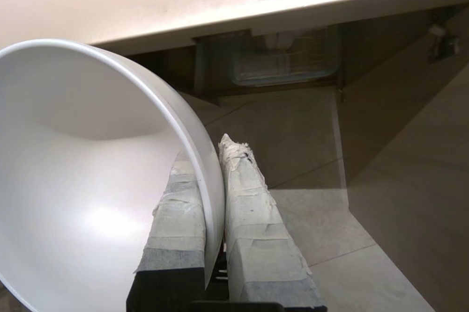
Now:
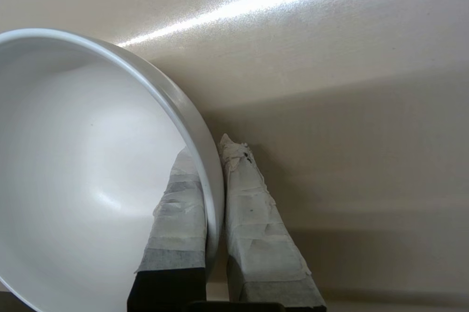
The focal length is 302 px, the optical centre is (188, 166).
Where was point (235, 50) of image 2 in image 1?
out of view
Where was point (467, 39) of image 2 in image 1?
out of view
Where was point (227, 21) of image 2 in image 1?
out of view
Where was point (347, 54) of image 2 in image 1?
out of view
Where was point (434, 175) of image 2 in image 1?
out of view
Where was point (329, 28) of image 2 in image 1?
out of view
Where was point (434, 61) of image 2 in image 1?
out of view
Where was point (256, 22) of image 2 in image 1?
out of view
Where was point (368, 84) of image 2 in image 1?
out of view
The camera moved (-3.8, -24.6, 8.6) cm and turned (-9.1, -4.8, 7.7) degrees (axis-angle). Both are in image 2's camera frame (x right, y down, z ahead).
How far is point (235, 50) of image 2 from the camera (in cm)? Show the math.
In image 1: out of view, so can't triangulate
Depth ≈ 13.1 cm
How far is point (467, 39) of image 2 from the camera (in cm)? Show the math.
In image 1: out of view, so can't triangulate
Depth ≈ 10.3 cm
